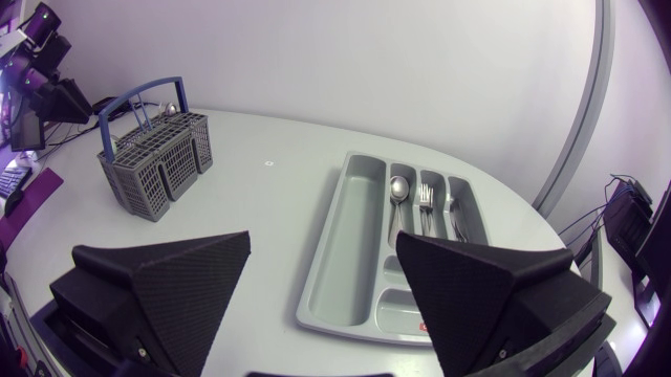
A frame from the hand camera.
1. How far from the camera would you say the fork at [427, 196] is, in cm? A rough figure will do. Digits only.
47
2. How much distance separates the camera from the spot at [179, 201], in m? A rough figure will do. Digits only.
0.40
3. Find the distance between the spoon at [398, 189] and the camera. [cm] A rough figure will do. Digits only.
47
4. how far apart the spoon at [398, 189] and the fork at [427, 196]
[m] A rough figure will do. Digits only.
0.07
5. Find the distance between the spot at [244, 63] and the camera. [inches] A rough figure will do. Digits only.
27
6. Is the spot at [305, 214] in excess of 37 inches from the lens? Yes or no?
No
